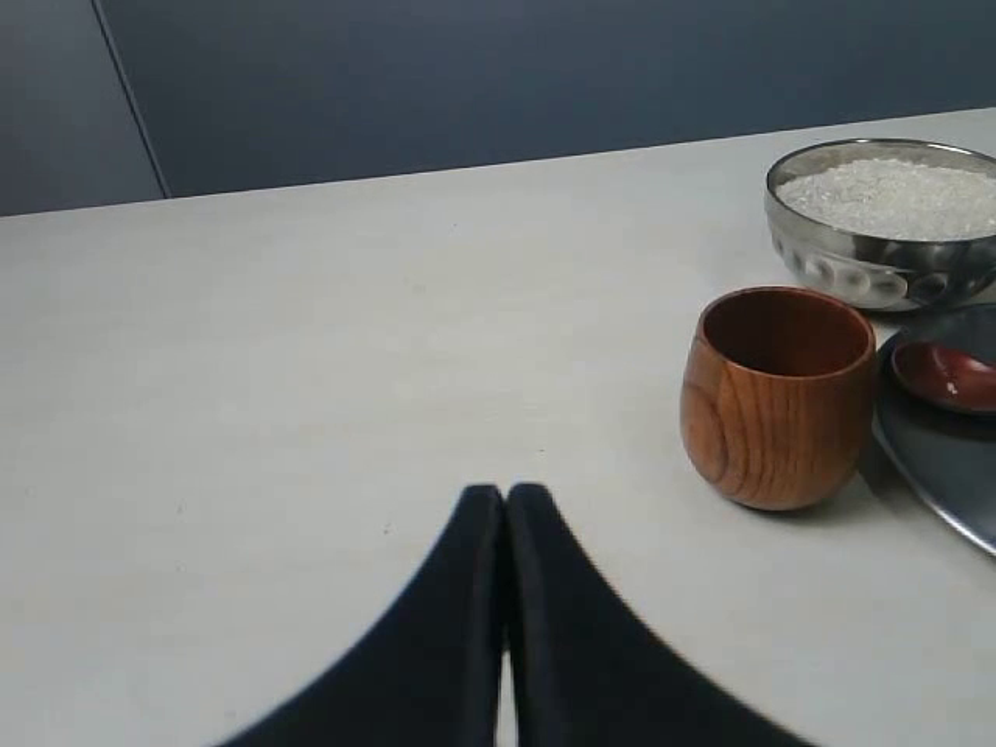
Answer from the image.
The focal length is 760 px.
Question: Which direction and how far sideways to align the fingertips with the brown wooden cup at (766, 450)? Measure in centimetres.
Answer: Roughly 10.3 centimetres right for the brown wooden cup at (766, 450).

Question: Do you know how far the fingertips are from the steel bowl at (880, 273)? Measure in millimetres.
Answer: Close to 344 millimetres.

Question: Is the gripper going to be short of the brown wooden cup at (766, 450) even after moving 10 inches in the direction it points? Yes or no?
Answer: no

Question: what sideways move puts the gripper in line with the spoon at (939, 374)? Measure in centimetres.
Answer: That's 21.6 centimetres right.

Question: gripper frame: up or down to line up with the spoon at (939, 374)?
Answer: In the gripper's own frame, pointing straight at the spoon at (939, 374) requires the gripper to move down.

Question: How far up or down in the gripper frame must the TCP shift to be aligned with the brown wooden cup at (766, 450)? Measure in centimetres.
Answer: The up/down move of the end effector in its own frame that lines it up with the brown wooden cup at (766, 450) is 7.2 centimetres down.

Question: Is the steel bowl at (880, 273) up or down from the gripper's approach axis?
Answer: To aim directly at the steel bowl at (880, 273), the end effector must shift, in its own frame, down.

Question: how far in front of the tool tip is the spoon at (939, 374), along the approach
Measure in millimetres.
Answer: That'd be 249 millimetres.

